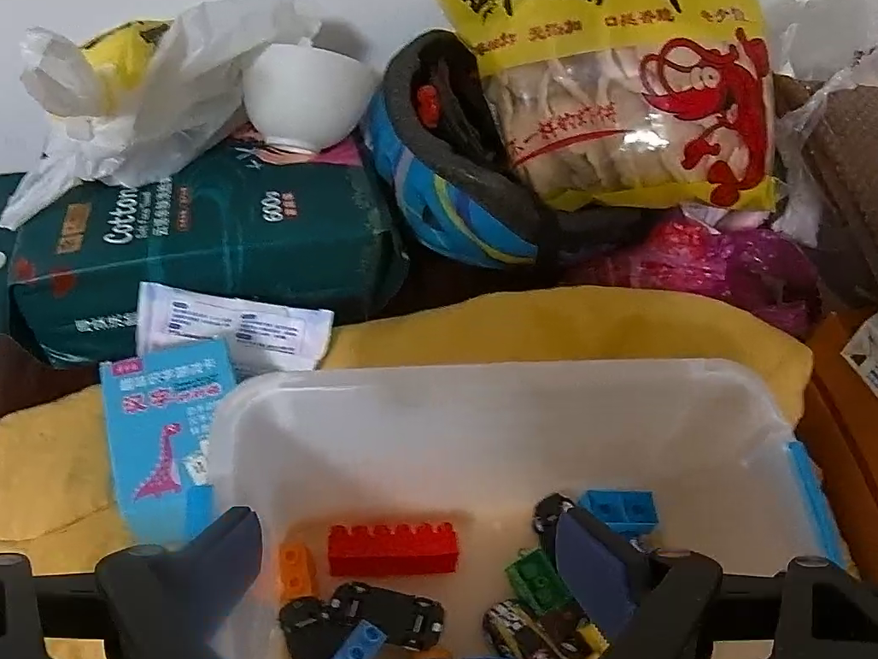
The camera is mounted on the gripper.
Is there a blue helmet in this image? yes
how far away is the yellow prawn cracker bag seen at column 613, row 51 from the camera in this shot
Use centimeters. Don't guess: give 'unknown' if it isn't shown. about 39.4 centimeters
At which pixel can you see the white bowl, and how far away, in centimeters? Don't guess: give 'unknown' if it isn't shown. column 306, row 97, 40.3 centimeters
